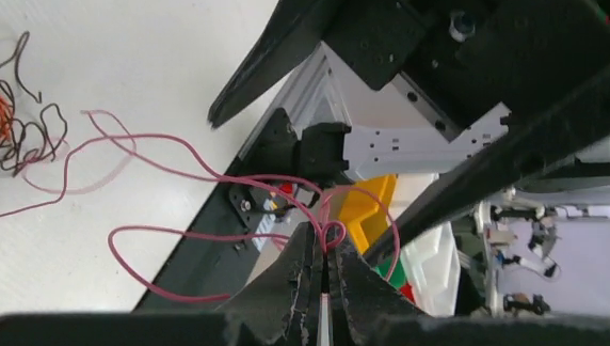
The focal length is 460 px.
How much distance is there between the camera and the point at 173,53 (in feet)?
1.728

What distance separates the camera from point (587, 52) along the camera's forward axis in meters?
0.158

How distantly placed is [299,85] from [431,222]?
0.631 meters

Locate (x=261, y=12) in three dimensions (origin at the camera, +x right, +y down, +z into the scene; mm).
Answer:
(-63, -239, 692)

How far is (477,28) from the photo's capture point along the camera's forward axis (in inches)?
7.55

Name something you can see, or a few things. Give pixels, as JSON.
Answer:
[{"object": "loose red wire", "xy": [160, 143]}]

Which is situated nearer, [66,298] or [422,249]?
[66,298]

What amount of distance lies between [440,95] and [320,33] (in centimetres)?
6.7

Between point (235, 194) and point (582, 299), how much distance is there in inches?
149.86

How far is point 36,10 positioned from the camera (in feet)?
1.280

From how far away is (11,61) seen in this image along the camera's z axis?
0.370 m

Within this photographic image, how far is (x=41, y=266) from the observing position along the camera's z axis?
385 mm

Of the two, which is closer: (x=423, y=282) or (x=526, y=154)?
(x=526, y=154)

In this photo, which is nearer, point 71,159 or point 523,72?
point 523,72

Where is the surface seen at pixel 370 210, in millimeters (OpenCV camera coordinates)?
(128, 73, 890)

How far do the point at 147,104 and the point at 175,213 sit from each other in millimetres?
121

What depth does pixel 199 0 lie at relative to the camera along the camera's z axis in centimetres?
56.9

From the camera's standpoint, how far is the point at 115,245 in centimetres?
45.0
